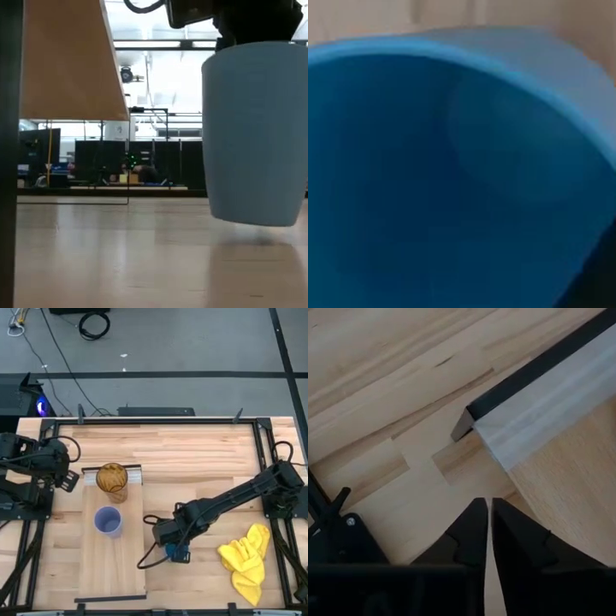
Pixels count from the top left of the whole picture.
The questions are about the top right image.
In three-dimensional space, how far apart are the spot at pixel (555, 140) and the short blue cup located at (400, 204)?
0.045 meters
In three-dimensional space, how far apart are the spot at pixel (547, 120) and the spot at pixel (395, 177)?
0.043 meters
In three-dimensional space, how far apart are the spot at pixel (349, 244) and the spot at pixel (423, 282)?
0.019 meters
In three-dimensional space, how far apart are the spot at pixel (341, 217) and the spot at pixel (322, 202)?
0.007 meters
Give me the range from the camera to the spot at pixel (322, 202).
0.137 meters
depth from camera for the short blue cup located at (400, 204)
0.159 meters
